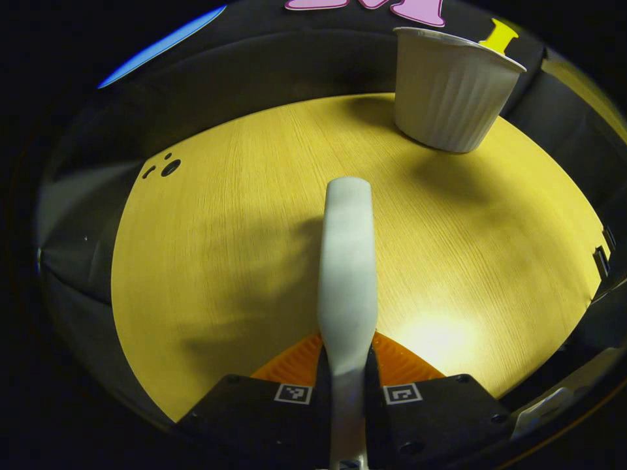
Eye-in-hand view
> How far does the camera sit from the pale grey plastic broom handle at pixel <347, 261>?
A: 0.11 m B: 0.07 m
A
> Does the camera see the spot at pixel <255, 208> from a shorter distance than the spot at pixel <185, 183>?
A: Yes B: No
A
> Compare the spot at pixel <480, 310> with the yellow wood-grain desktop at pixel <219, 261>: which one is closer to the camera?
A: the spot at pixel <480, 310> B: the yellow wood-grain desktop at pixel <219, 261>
A
